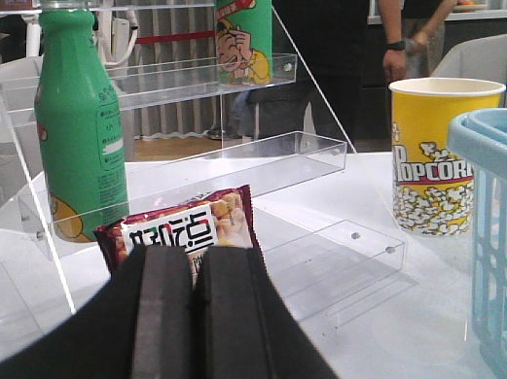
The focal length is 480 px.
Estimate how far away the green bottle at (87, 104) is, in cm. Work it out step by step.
Real size ≈ 6.3 cm
Edges: (35, 112), (117, 101)
Size in pixels = √((117 − 35)² + (112 − 101)²) = 83 px
Distance from the camera = focal length × real size / size in pixels = 480 × 6.3 / 83 = 36.4 cm
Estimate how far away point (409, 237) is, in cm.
58.7
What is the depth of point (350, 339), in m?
0.41
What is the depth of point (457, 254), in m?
0.54
